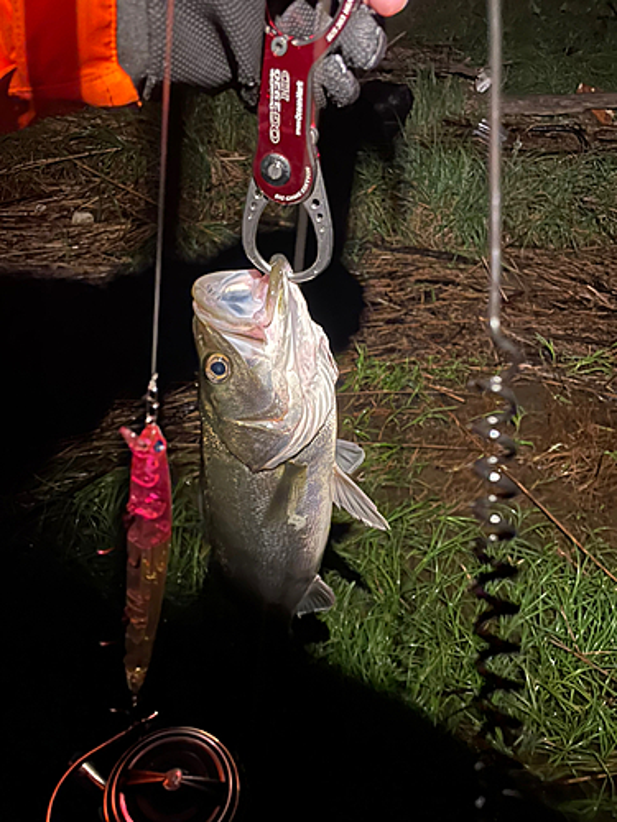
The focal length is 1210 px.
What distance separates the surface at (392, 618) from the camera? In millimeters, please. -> around 884 mm
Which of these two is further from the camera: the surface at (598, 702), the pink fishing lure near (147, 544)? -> the surface at (598, 702)
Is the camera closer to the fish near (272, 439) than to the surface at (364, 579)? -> yep
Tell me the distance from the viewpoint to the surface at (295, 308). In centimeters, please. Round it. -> around 58 cm
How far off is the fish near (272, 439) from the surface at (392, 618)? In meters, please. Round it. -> around 0.31 m
